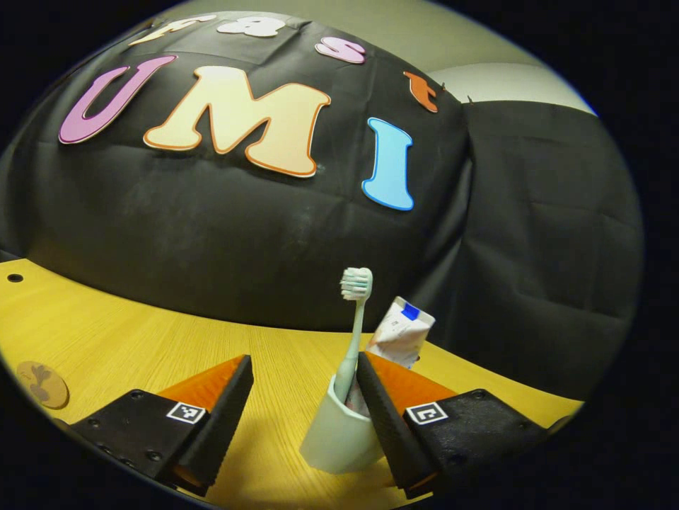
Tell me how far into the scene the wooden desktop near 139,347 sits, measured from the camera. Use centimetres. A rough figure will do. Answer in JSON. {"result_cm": 17}
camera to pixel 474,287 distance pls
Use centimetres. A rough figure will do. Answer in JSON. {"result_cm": 62}
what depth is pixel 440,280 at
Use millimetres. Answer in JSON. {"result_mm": 634}
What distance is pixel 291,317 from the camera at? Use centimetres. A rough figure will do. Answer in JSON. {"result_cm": 44}
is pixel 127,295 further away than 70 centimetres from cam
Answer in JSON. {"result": false}
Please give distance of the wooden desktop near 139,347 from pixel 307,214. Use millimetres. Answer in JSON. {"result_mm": 379}
